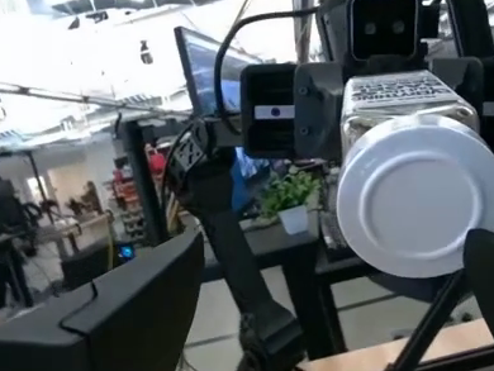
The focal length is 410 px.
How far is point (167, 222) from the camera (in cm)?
112.5
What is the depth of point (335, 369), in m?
0.677
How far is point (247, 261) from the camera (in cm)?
56.3
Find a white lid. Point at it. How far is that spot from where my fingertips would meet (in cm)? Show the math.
Where the fingertips would meet: at (336, 246), depth ≈ 11.0 cm
White lid: at (422, 201), depth ≈ 10.3 cm
Ahead = object depth − fingertip depth = 10.3 − 11.0 = -0.7 cm
Right of the fingertips ≈ 2.1 cm
Down from the fingertips ≈ -1.2 cm
Total distance = √(ahead² + right² + down²) = √((-0.7)² + 2.1² + (-1.2)²) = 2.5 cm
